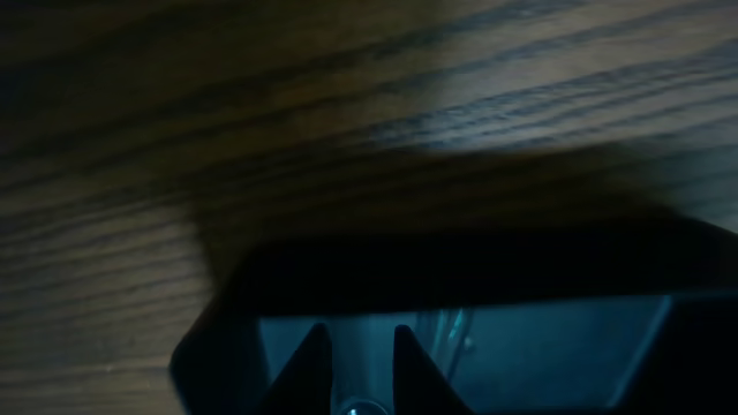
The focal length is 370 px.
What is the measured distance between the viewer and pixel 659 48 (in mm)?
104

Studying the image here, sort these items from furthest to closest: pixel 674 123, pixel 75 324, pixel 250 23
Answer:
pixel 75 324 → pixel 674 123 → pixel 250 23

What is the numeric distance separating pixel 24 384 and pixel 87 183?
10.5cm

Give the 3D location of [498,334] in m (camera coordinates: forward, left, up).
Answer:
(0.146, -0.054, -0.049)

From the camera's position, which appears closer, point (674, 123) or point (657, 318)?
point (674, 123)

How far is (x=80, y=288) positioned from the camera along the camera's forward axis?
5.13 inches

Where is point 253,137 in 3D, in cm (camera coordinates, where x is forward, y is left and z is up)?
(10.7, 3.1, 2.0)

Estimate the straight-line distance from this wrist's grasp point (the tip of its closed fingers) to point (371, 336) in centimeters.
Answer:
3.9

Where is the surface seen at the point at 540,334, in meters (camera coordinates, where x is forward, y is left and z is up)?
(0.147, -0.071, -0.050)

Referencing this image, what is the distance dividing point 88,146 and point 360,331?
0.102 m

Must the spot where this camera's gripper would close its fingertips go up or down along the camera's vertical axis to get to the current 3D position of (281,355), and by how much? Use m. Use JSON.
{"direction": "down", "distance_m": 0.019}

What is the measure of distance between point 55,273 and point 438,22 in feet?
0.478

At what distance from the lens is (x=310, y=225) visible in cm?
12.2

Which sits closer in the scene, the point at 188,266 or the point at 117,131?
the point at 117,131

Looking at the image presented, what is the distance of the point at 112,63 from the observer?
0.312 ft

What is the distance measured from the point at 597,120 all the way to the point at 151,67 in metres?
0.127

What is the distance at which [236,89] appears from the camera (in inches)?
3.93

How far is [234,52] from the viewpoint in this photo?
0.314ft

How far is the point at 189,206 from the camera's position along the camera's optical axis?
117 millimetres

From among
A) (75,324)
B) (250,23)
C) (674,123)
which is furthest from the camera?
(75,324)

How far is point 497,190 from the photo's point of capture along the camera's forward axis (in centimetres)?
12.0

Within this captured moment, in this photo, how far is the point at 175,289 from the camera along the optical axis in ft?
0.440

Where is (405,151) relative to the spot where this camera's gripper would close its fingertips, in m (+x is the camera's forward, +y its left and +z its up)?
(0.015, -0.013, 0.053)

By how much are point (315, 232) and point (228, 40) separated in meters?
0.061

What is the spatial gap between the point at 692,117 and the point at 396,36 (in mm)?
95

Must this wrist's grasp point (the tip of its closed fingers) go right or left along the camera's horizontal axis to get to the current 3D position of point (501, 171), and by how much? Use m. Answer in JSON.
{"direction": "right", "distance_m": 0.044}

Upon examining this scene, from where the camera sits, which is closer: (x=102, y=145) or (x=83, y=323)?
(x=102, y=145)
